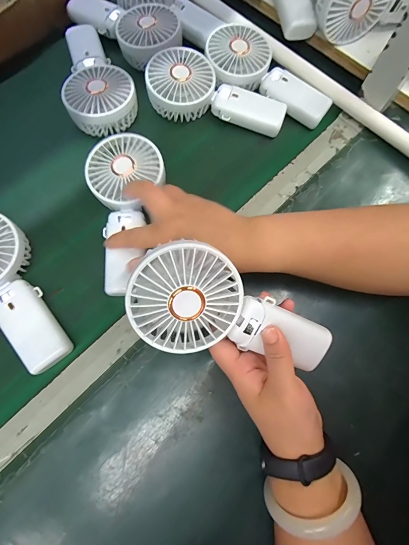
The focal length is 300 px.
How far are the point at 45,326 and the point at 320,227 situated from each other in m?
0.286

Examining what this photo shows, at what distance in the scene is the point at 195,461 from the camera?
0.288 metres

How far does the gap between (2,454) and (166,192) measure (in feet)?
0.978

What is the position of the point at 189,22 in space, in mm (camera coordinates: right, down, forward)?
(-22, -353, 424)

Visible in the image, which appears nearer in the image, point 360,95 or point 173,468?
point 173,468

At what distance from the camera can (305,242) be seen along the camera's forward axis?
0.900ft

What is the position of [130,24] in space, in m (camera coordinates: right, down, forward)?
(-0.098, -0.329, 0.398)

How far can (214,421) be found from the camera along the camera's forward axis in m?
0.298

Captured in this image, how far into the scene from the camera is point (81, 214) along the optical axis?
35.9 centimetres

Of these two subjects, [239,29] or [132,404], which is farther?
[239,29]

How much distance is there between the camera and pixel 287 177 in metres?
0.380

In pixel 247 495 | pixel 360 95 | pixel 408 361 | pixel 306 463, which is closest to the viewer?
pixel 306 463

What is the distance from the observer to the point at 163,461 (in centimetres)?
28.5

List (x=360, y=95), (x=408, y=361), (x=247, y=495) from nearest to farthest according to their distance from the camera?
(x=247, y=495), (x=408, y=361), (x=360, y=95)

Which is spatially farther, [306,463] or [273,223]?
[273,223]

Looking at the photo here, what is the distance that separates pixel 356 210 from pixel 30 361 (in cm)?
35.0

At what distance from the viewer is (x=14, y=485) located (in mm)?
270

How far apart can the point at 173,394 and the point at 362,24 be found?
1.679ft

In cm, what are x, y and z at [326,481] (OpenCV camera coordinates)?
(9.8, 16.8, 24.1)

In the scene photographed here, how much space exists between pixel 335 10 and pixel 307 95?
0.095m

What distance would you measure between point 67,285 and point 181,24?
37.8 centimetres

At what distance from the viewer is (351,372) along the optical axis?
31.8 centimetres

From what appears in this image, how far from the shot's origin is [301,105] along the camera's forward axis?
1.293 ft
